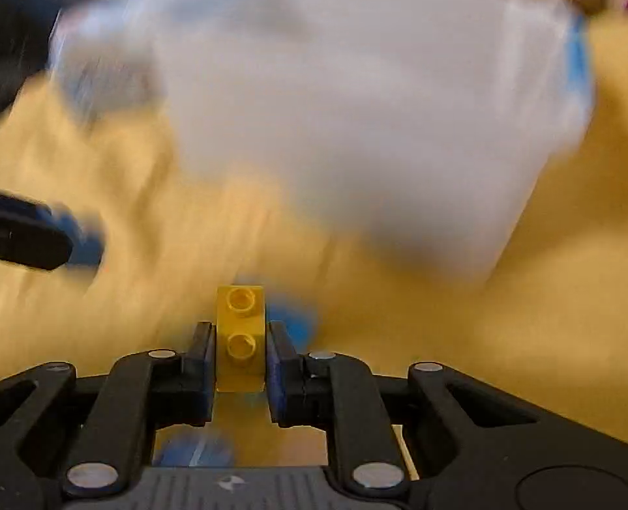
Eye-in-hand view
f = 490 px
Prompt: How far from the camera would you say pixel (239, 441) is? Reply in plain English.
Response: The estimated depth of pixel (239, 441) from the camera is 22.6 centimetres.

Prompt: What's the range from the camera to pixel (349, 86)? Reply in plain English.
Response: The camera depth at pixel (349, 86) is 23.1 centimetres.

Prompt: Answer this for the image: pixel (228, 430) closer to the camera than pixel (358, 290)?
Response: Yes

Prompt: Work out how far pixel (55, 337) is from the camera's viewpoint. Reply in plain English.
Response: Along the camera's viewing axis, pixel (55, 337) is 25.5 centimetres out.

Prompt: Estimate depth: pixel (508, 263). Reply in plain English.
Response: Pixel (508, 263) is at a depth of 31.1 centimetres.

Prompt: Checking: how far is pixel (433, 345) from my camera right now? Reply in plain English.
Response: Measured from the camera, pixel (433, 345) is 26.5 centimetres away.

